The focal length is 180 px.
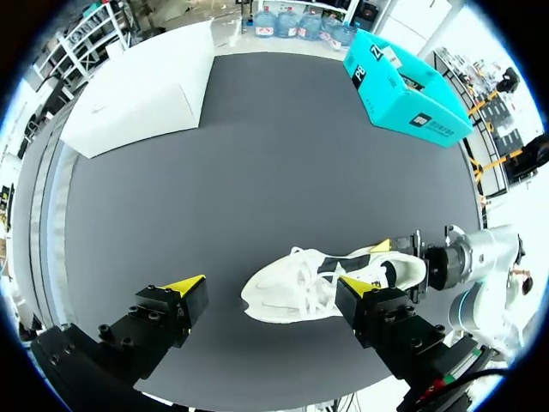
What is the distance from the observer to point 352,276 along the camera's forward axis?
0.207 meters

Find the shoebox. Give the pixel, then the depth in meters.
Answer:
(407, 103), 0.258 meters

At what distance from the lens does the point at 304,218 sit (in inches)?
12.31

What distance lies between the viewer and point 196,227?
0.296 meters

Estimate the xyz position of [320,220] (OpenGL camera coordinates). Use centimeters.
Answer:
(8.5, -1.7, -31.4)

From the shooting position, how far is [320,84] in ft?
1.250

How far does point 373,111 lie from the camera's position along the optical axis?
34.5 cm

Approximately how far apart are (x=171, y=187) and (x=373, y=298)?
13.71 inches

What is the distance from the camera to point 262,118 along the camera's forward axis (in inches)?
13.59

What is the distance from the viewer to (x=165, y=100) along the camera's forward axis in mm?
227

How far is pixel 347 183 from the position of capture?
332 millimetres

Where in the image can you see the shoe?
[317,278]

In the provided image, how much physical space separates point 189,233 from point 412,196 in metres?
0.491

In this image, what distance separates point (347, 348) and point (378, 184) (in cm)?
35.4

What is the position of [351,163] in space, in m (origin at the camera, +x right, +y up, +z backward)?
(0.162, 0.097, -0.341)

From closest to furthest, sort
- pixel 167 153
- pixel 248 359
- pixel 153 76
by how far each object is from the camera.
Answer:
pixel 153 76 < pixel 248 359 < pixel 167 153

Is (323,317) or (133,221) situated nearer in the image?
(323,317)

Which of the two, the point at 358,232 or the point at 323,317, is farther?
the point at 358,232

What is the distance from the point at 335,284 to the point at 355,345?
0.706ft
